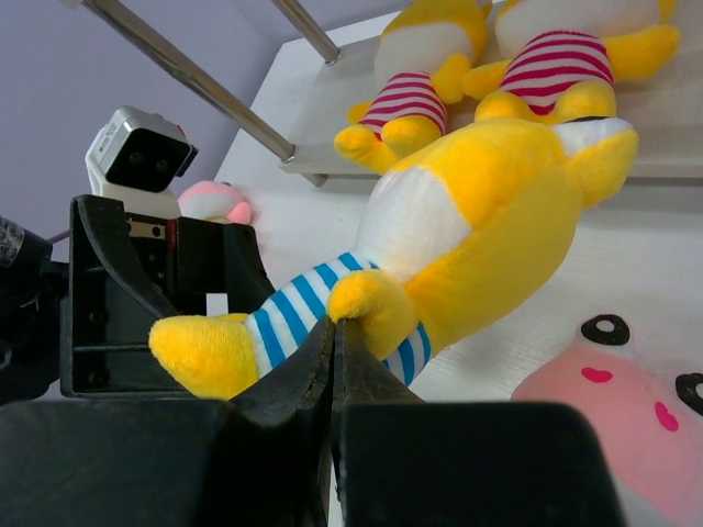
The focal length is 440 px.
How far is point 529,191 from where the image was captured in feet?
0.52

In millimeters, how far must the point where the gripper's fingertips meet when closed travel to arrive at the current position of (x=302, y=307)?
18

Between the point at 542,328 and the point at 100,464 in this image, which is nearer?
the point at 100,464

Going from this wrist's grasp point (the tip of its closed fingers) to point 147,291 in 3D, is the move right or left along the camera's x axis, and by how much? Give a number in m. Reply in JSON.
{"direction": "left", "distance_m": 0.092}

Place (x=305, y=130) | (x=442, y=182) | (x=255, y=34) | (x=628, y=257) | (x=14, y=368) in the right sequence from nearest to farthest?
(x=442, y=182) < (x=14, y=368) < (x=628, y=257) < (x=305, y=130) < (x=255, y=34)

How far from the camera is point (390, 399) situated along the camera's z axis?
0.08 meters

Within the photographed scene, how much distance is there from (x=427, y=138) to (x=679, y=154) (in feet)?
0.57

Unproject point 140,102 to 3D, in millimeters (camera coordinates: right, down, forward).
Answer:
(-373, -286, 751)

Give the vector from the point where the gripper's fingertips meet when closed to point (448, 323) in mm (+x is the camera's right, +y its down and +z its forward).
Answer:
(42, 3, 19)

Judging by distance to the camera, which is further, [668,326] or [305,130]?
[305,130]

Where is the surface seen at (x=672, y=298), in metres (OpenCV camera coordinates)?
(0.231, 0.023, 0.309)

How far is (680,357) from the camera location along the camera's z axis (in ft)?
0.96

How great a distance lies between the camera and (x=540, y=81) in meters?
0.29

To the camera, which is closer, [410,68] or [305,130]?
[410,68]

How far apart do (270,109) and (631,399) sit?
2.441 feet

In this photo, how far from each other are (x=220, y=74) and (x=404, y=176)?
80.8 centimetres

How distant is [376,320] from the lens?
0.14 meters

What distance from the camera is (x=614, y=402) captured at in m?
0.23

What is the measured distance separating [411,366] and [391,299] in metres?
0.03

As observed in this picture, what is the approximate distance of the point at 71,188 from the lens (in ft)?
2.31

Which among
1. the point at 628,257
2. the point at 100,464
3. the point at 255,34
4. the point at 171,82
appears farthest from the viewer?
the point at 255,34

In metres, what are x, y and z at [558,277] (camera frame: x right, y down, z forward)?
(0.174, 0.009, 0.366)

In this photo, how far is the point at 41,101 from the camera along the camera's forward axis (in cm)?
65.5

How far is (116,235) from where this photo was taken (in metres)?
0.21

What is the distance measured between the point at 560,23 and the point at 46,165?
0.73 meters

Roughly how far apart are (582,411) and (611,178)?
0.14 metres

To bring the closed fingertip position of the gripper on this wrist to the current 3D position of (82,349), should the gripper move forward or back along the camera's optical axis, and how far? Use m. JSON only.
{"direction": "forward", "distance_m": 0.055}
